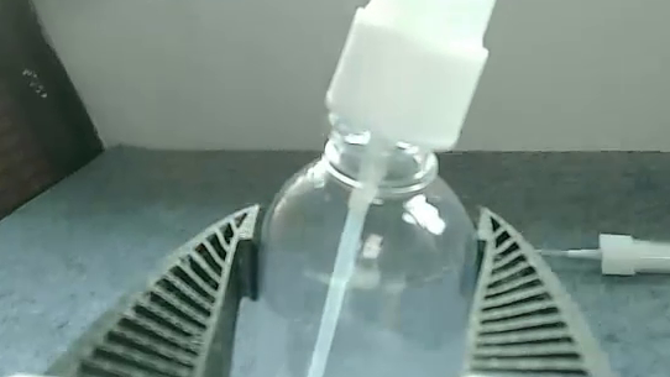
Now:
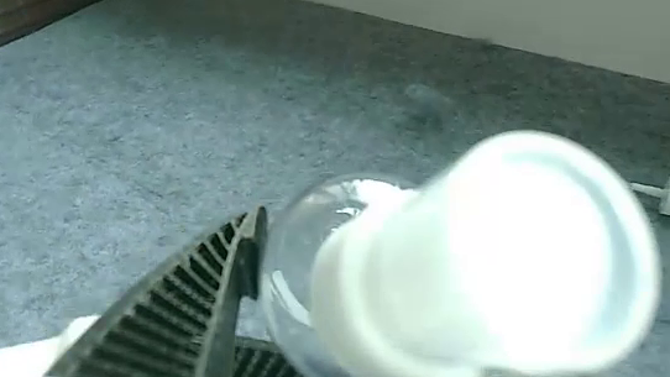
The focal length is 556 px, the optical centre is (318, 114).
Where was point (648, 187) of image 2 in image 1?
[585, 251]
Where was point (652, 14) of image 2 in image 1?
[541, 93]
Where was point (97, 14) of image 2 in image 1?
[38, 205]
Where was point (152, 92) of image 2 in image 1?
[97, 269]
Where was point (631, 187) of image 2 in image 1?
[565, 253]
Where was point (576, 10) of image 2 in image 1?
[478, 104]
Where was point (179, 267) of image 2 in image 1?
on the gripper
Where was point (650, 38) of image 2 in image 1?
[548, 115]
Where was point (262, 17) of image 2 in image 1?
[201, 173]
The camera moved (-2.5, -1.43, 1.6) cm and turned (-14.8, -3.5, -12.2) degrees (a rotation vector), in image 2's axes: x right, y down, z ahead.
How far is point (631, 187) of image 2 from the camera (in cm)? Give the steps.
Match in image 1: (565, 253)
Lens distortion: small
Without the rotation = (565, 253) rotated by (14.8, 3.5, 12.2) degrees = (576, 161)
Disparity in x = 576 − 631 = -55 px
Pixels from centre = 576 − 318 = 258 px
Depth = (focal length × move right − pixels from centre × move ahead) / disparity = (556 × (-2.5) − 258 × 1.6) / (-55) = (-1390 − 412.8) / (-55) = -1802.8 / (-55) = 32.8 cm
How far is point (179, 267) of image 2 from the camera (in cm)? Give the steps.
Match in image 1: it moves with the camera, so can't triangulate
Estimated depth ≈ 10.0 cm
